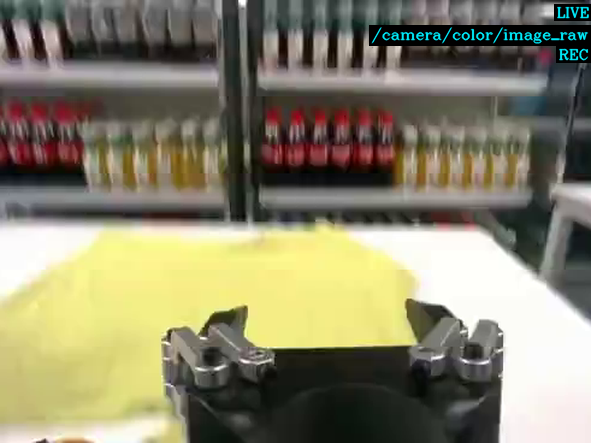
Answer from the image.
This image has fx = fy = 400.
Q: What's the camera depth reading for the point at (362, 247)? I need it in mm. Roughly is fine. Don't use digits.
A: four hundred seventy-six millimetres
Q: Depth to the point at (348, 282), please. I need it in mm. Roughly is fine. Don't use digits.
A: four hundred seven millimetres
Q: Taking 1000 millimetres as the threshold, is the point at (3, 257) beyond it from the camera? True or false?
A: false
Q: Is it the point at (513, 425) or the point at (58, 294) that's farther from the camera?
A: the point at (58, 294)
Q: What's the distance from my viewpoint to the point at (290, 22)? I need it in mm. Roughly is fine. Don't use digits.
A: one thousand sixty-five millimetres
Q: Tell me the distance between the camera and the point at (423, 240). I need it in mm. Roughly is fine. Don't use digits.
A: four hundred ninety-six millimetres
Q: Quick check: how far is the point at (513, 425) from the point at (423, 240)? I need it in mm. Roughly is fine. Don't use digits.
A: two hundred sixty-six millimetres
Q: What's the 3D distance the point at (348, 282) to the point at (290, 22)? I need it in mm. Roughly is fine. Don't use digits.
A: eight hundred eighty-five millimetres
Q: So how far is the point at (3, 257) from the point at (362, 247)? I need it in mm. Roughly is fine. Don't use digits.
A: three hundred ninety-one millimetres
